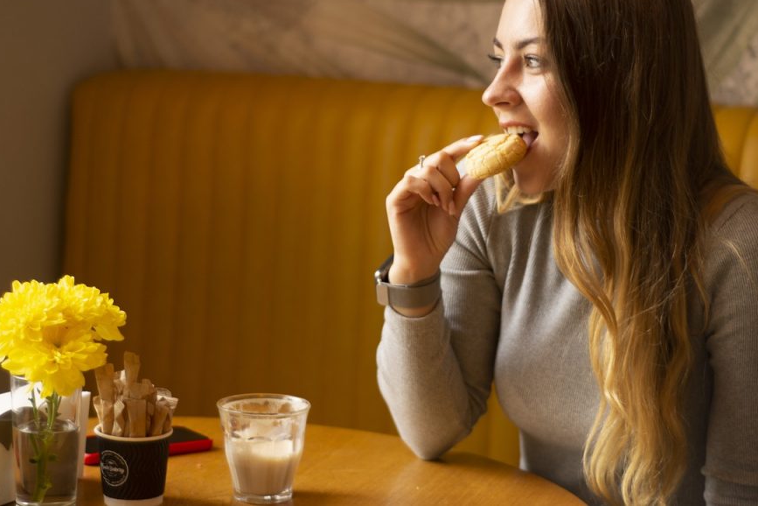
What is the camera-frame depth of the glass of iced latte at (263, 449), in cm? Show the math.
Edge pixels: (263, 393), (263, 504)
True size across the view ≈ 13.1 cm
Size in the image = 504 − 393 = 111 px
Focal length ≈ 1060 px
Distance = focal length × true size / size in the image = 1060 × 13.1 / 111 = 125.1 cm
